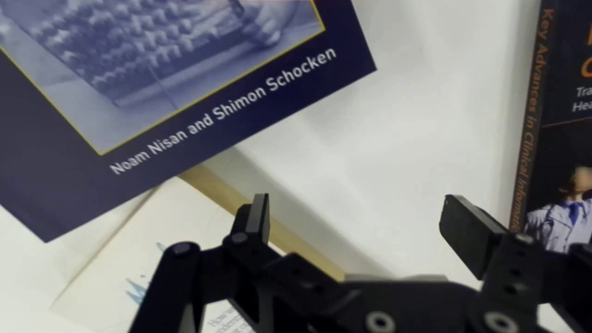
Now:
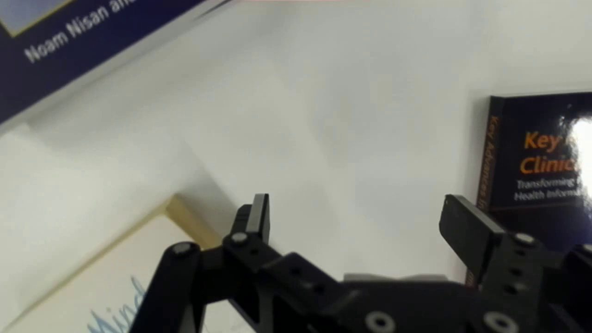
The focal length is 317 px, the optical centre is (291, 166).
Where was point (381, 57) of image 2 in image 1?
out of view
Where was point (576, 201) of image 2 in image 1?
out of view
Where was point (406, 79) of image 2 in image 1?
out of view
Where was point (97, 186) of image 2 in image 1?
hidden
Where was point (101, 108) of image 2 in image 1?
hidden
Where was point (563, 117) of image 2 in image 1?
out of view
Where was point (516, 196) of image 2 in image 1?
[572, 108]
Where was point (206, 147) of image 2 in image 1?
hidden
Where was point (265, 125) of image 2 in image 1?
hidden
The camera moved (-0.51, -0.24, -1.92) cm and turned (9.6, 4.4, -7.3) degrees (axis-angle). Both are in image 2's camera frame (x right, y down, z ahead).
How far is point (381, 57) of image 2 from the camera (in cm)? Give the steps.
In image 1: out of view, so can't triangulate
Depth ≈ 19.1 cm
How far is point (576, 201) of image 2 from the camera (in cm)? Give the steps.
In image 1: out of view, so can't triangulate
Depth ≈ 21.3 cm
